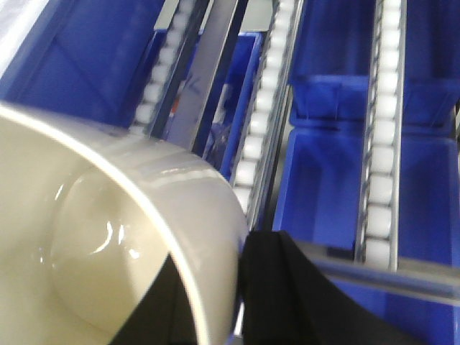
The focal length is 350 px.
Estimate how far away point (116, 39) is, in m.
0.479
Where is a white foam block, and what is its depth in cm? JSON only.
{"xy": [379, 215], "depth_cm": 37.9}
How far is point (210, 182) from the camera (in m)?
0.116
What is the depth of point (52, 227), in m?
0.168
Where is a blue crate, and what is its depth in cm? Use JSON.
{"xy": [432, 36], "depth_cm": 85.4}
